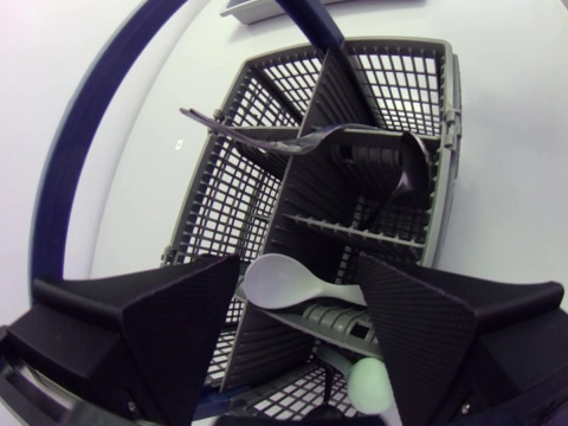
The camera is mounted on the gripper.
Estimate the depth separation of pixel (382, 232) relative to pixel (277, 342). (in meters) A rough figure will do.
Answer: approximately 0.04m
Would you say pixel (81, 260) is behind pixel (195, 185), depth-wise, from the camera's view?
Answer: yes
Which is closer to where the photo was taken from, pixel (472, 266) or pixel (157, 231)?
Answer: pixel (472, 266)
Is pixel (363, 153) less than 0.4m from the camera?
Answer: yes
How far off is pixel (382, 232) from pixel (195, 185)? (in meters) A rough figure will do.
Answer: approximately 0.15m
